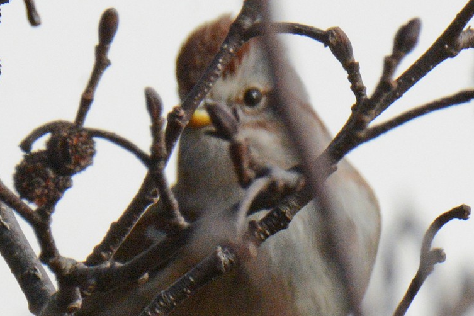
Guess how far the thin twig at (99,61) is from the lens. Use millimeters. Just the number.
358

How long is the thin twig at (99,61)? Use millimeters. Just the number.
28

